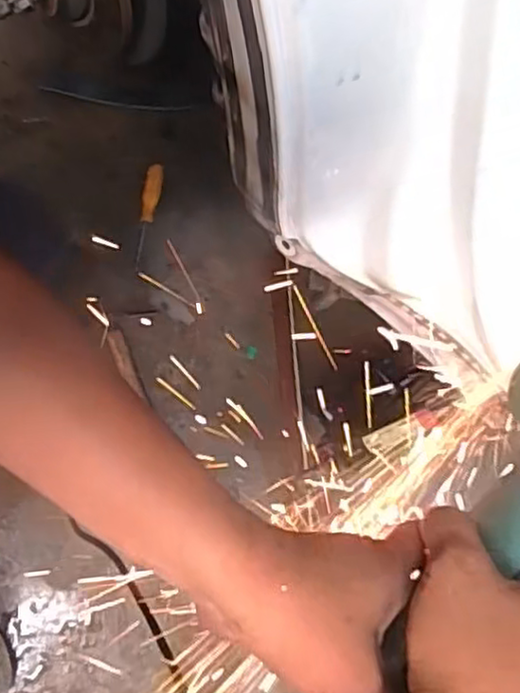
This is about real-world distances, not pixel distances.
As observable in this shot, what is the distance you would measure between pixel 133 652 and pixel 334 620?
1.898ft

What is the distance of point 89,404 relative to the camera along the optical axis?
12.95 inches

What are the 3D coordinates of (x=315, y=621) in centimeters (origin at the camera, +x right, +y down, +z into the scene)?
(2.0, 12.4, 34.8)

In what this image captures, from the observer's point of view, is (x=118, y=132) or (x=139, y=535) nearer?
(x=139, y=535)

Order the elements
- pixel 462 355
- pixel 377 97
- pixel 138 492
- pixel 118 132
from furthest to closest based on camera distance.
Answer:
pixel 118 132 > pixel 462 355 > pixel 138 492 > pixel 377 97

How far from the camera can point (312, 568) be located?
357 millimetres

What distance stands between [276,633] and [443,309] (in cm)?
21.7

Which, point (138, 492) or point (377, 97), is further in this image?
point (138, 492)

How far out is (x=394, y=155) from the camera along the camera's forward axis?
0.344 meters

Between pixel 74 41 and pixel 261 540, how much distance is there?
0.608 meters

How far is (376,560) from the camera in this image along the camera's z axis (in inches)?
14.85

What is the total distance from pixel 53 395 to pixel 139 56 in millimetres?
475

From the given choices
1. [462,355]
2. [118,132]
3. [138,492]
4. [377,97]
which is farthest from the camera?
[118,132]

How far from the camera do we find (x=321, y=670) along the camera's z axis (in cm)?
34.9

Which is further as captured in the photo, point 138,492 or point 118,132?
point 118,132

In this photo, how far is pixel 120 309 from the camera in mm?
873

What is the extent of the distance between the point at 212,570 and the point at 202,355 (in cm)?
58.2

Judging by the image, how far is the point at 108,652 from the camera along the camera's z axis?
0.846 meters

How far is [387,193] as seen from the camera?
0.373m

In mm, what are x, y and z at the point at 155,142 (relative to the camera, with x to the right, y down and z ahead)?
(-158, -306, 908)

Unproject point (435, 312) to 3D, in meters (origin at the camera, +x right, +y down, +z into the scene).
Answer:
(0.108, -0.028, 0.450)

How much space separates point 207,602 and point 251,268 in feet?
2.070

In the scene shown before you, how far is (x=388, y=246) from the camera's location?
0.412 metres
